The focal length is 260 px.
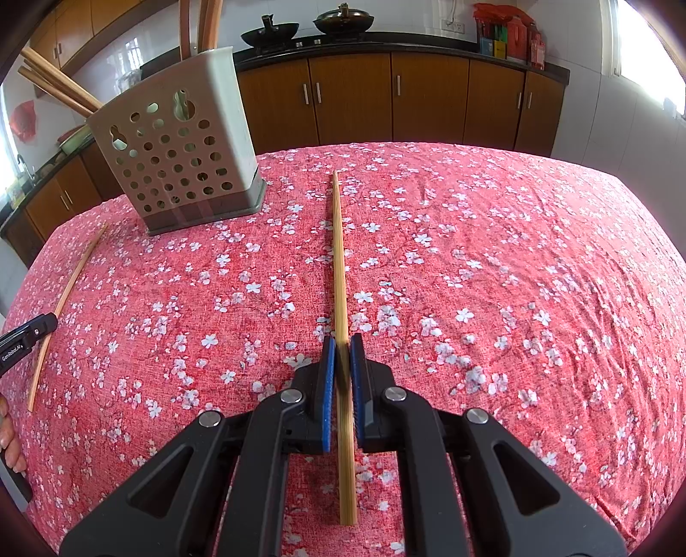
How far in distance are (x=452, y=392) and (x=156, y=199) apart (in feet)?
0.889

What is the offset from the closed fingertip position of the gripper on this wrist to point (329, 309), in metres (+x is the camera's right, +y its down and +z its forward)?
(-0.009, -0.019, 0.020)

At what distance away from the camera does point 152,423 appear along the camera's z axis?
0.344 feet

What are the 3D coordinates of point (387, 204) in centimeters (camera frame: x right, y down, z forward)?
(3.7, -6.2, 21.3)

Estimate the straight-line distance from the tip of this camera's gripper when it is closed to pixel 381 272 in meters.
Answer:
0.058

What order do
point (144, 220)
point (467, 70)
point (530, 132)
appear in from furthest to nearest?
point (530, 132), point (467, 70), point (144, 220)

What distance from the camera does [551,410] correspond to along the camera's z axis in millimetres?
94

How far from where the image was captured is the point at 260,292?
161 mm

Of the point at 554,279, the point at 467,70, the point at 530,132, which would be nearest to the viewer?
the point at 554,279

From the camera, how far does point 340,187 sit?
0.234m

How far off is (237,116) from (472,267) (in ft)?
0.686

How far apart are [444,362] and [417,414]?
67 millimetres

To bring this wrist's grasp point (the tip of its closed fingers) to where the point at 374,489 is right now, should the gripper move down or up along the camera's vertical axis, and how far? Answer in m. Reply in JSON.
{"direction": "down", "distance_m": 0.054}

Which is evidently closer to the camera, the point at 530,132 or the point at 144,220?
the point at 144,220

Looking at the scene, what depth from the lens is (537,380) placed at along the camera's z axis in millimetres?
107

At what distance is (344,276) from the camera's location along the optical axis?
0.159 meters

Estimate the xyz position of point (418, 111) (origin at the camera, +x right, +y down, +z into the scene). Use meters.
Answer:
(0.390, -0.859, 1.123)

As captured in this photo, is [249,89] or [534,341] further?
[249,89]

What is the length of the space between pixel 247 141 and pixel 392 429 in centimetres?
22.9

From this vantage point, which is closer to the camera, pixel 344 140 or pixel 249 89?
pixel 249 89

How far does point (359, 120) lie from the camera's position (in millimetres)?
1159

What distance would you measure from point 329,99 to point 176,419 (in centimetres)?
133.5

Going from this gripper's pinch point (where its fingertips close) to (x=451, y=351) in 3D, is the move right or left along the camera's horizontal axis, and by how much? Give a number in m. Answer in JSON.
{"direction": "right", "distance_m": 0.055}

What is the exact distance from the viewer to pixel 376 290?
15.6 cm

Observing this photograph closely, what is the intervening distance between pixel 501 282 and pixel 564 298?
0.054 meters

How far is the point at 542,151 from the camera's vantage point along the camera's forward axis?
1.253 metres

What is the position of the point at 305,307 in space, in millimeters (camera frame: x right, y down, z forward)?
(-22, 17, 152)
